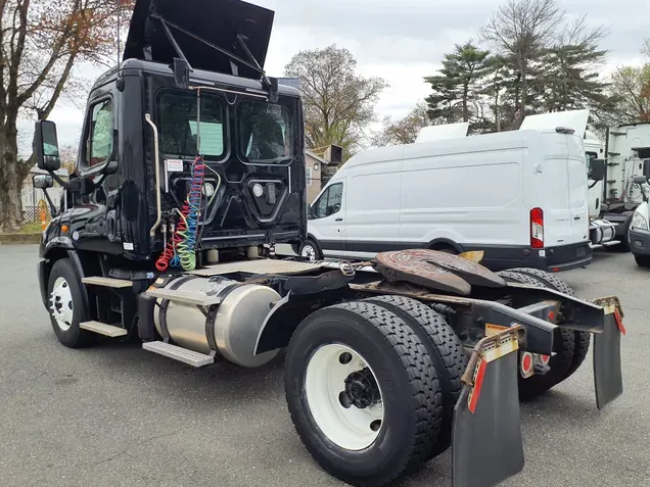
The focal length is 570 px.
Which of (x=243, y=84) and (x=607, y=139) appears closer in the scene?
(x=243, y=84)

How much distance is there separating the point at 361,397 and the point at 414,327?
54 centimetres

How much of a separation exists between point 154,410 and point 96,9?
19400mm

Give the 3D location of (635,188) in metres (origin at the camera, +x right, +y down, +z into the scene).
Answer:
(8.28, -1.48, 15.27)

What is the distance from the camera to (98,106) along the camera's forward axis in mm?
5310

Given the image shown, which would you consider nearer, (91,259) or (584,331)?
(584,331)

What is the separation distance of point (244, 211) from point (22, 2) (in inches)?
717

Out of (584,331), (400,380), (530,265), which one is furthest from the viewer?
(530,265)

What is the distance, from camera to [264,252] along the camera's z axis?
19.4 feet

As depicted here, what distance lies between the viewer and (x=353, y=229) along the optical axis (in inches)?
431

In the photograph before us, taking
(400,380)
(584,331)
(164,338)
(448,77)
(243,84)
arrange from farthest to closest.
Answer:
(448,77)
(243,84)
(164,338)
(584,331)
(400,380)

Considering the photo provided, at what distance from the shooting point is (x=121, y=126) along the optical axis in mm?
4864

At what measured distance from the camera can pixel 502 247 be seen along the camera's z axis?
854 centimetres

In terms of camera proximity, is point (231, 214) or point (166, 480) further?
point (231, 214)

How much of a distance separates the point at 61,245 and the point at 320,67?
41.0m

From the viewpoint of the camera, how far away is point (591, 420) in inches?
155

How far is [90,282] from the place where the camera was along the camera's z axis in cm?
523

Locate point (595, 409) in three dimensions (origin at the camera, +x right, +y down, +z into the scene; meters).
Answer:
(1.94, 1.19, 4.11)

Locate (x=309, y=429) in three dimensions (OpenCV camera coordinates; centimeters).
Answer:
(-9, 107, 329)

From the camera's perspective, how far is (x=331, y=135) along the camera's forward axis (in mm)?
44643

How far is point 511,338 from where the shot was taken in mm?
2838

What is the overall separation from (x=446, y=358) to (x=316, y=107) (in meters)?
43.1

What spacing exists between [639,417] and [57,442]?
12.9 ft
